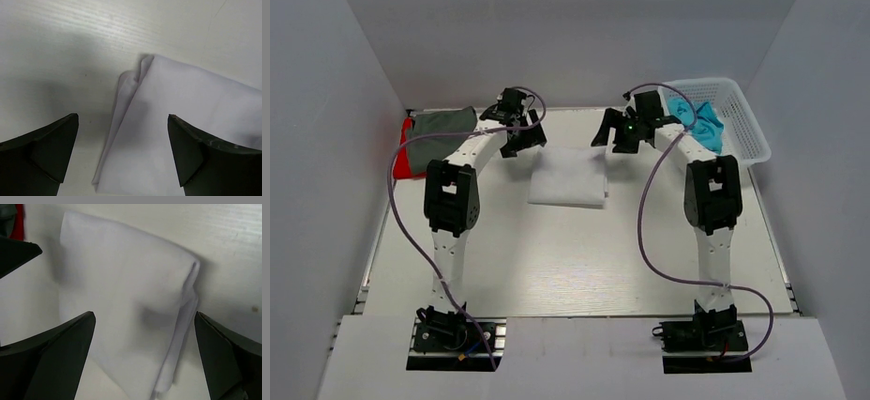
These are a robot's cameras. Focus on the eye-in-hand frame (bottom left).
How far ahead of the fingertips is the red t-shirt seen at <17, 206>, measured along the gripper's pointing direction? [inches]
The forward offset of the red t-shirt seen at <17, 206> from the gripper's fingertips along the approach axis is 11 in.
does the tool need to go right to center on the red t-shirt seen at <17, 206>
nope
